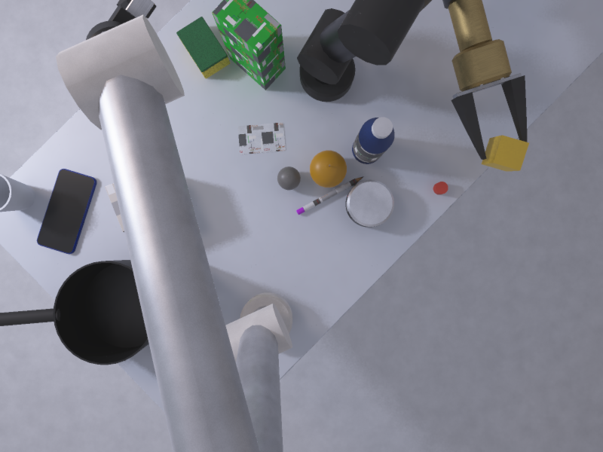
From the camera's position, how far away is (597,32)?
0.817 meters

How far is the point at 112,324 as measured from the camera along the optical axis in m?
0.798

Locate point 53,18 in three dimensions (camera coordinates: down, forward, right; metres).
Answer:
(-0.764, 1.589, -0.911)

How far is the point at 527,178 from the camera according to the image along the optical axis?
5.132ft

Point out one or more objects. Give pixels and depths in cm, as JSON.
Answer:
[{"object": "bottle", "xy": [373, 140], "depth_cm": 67.7}, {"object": "pot", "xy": [94, 313], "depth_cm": 79.8}, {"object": "sponge", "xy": [203, 47], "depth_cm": 78.0}, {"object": "phone", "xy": [66, 211], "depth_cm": 80.1}]

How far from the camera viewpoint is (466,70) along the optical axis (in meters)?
0.676

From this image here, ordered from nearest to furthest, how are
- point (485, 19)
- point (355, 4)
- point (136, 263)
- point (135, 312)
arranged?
point (136, 263) → point (355, 4) → point (485, 19) → point (135, 312)

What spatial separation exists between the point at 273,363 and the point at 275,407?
93mm

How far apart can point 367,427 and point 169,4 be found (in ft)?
5.556

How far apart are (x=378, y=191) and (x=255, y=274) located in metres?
0.272

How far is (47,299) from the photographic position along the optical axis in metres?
1.555

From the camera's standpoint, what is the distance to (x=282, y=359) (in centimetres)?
79.9

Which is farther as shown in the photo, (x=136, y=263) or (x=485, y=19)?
(x=485, y=19)

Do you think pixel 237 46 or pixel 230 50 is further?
pixel 230 50

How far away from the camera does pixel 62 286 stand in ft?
2.328

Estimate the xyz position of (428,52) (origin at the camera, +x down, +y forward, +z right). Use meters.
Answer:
(-0.329, 0.817, 0.240)

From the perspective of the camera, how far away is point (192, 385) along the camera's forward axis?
28.1 centimetres

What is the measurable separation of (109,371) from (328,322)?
1102 millimetres
